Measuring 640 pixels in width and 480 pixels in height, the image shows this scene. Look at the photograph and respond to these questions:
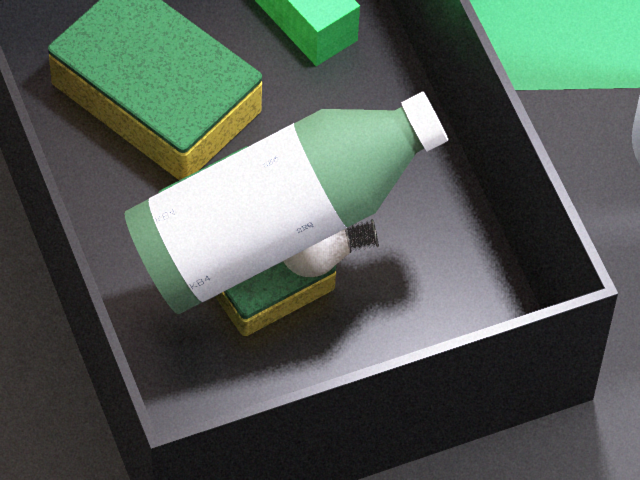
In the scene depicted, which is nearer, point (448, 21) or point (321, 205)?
point (321, 205)

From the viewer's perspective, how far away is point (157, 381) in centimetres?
157.9

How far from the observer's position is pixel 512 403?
1.547 metres

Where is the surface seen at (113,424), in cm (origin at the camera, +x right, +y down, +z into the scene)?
(-11.3, 10.1, 154.6)

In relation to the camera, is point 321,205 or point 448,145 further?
point 448,145

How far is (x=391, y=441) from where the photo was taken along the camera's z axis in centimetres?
152.9

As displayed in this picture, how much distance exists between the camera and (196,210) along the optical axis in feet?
4.964

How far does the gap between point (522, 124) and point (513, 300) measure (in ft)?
0.409

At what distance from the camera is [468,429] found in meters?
1.554

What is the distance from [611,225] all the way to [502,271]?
0.241ft

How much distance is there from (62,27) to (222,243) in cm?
25.3

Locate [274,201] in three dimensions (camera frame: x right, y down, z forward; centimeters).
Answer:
(-2.4, -2.1, 150.7)

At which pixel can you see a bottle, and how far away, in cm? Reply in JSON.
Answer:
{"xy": [276, 198], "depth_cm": 150.7}

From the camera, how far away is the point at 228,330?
159.7cm

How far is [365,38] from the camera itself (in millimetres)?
1703

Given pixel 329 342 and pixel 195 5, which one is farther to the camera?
pixel 195 5

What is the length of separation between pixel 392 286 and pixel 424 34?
0.159 meters

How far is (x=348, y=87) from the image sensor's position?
168.5cm
